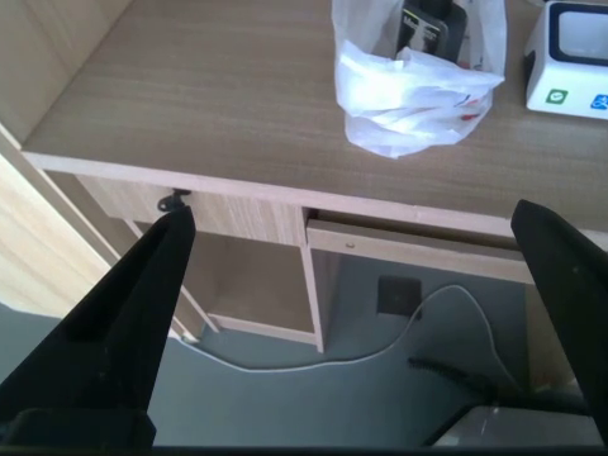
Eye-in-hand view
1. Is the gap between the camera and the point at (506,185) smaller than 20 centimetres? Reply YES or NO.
NO
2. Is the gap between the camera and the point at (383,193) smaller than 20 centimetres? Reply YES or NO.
NO
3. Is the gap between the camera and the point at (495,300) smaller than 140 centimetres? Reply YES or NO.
YES
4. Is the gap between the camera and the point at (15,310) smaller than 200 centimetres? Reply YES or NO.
YES
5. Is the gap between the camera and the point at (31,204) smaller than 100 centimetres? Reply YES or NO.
YES
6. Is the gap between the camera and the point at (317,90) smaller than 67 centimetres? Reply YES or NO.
YES
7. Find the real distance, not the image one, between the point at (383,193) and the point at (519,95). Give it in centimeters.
Approx. 21.6 centimetres
